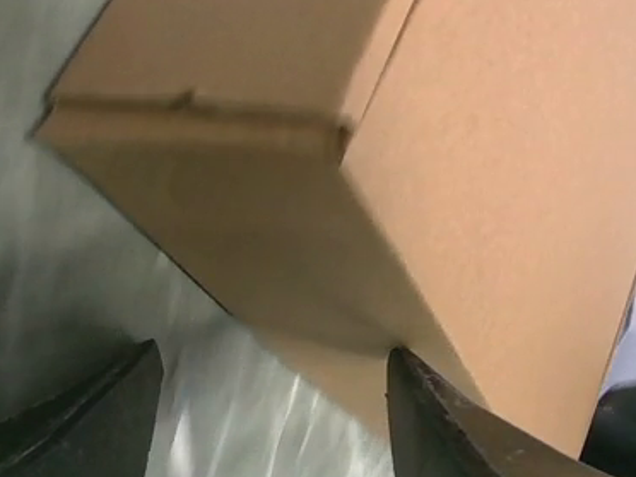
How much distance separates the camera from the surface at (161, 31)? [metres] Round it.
0.12 m
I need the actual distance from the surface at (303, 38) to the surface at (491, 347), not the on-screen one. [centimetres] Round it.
9 cm
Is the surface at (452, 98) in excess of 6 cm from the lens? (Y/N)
Y
